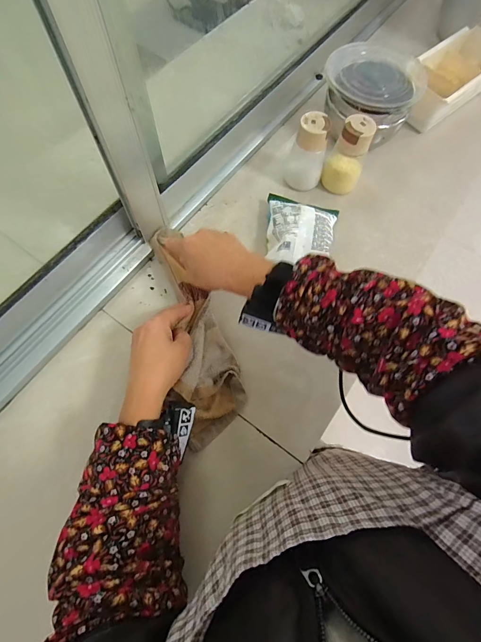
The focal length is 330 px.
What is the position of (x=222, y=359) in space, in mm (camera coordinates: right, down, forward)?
(-25, 53, 454)

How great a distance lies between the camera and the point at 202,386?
17.14 inches

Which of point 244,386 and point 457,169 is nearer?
point 244,386

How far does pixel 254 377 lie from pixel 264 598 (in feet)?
0.913

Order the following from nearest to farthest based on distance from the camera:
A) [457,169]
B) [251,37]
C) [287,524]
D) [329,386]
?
[287,524], [329,386], [457,169], [251,37]

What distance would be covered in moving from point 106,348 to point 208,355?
14.7 cm

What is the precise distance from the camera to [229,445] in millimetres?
421

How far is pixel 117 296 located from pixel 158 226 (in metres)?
0.121

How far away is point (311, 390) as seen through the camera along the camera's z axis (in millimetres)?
450

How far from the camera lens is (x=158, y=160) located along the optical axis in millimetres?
450

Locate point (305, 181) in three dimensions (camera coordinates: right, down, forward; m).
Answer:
(0.110, -0.236, 0.562)

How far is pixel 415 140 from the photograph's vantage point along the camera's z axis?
628 millimetres

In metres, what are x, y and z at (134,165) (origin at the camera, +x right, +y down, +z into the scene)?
(-0.125, -0.184, 0.396)

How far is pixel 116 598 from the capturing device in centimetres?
26.8

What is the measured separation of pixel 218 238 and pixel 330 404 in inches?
10.19

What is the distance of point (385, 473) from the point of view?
0.873ft

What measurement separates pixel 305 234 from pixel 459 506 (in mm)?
367

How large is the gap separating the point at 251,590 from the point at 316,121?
1.805ft

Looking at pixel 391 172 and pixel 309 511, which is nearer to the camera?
pixel 309 511

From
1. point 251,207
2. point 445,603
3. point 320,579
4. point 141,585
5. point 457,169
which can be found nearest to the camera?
point 445,603

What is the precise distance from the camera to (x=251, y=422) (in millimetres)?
434

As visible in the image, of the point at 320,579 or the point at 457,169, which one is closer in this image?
the point at 320,579

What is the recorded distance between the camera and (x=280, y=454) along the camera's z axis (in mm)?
420
